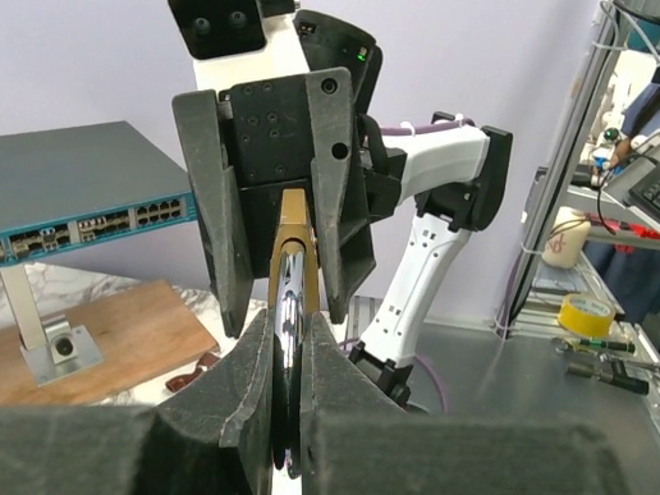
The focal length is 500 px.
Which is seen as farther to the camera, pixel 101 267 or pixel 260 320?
pixel 101 267

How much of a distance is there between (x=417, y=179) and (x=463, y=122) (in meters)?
0.152

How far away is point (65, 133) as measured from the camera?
0.743 metres

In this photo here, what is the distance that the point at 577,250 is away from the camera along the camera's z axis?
1.175m

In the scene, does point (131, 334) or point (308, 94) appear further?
point (131, 334)

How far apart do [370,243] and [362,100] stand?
0.140m

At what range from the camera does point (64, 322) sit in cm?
72.9

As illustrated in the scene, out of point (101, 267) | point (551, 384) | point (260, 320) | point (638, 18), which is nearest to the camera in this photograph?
point (260, 320)

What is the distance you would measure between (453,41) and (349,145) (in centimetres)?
60.0

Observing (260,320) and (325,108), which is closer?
(260,320)

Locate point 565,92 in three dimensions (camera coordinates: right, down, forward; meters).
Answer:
(0.355, -0.233, 0.767)

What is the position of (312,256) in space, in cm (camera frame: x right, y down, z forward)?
(-0.6, 0.3, 15.9)

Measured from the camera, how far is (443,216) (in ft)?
1.987

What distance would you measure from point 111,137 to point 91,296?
32.7cm

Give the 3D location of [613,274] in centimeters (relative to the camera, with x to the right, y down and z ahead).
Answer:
(86.6, 8.2, 154.6)

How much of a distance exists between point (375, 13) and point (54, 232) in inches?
20.79

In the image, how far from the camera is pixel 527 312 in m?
1.022

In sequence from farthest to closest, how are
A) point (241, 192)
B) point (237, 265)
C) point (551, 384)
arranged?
point (551, 384) → point (241, 192) → point (237, 265)

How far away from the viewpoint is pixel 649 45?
593 mm

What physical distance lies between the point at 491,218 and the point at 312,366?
21.47 inches

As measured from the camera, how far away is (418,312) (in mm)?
634

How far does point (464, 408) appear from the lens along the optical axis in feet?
2.591

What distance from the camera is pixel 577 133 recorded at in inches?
30.17
